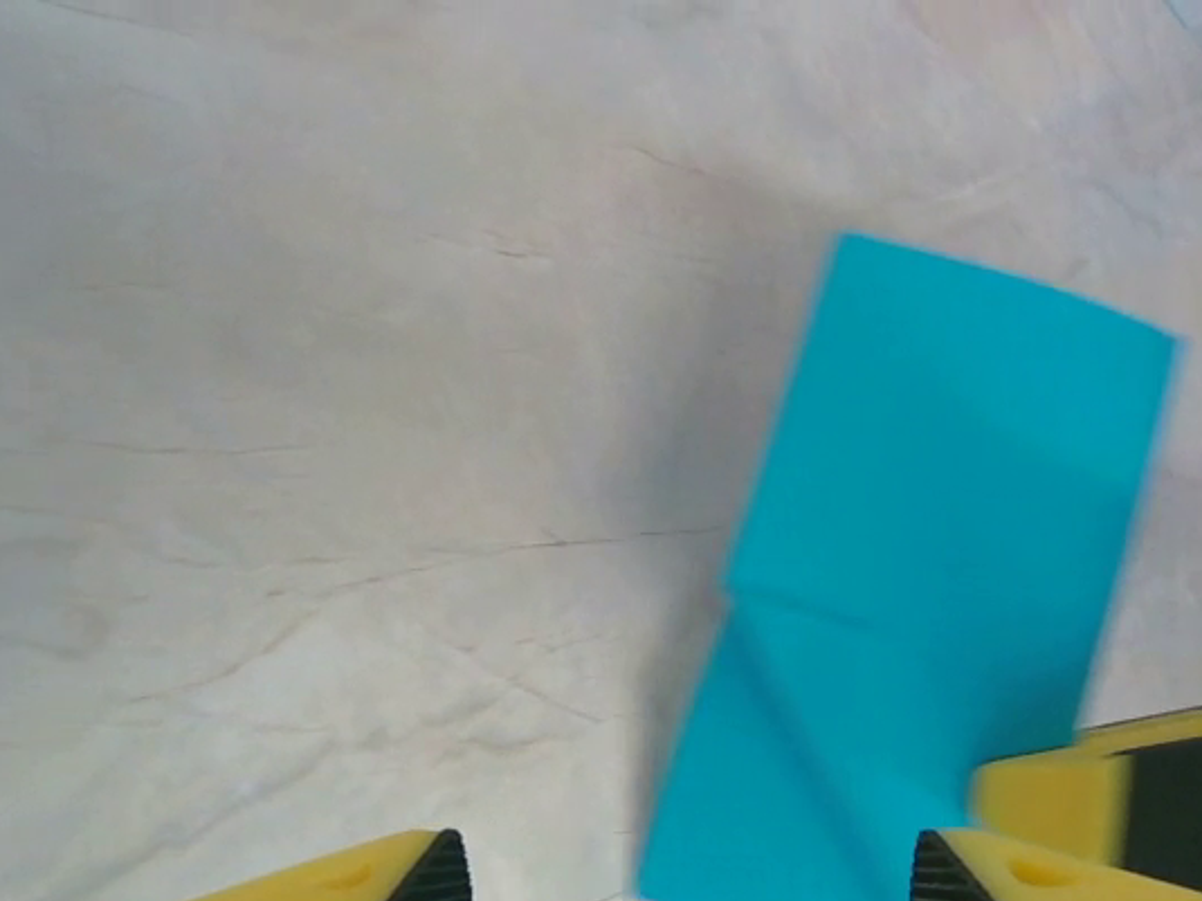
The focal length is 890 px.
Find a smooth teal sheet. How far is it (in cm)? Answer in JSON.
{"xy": [926, 560], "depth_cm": 21.9}
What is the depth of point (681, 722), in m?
0.268
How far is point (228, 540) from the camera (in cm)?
18.8
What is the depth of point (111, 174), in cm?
17.9
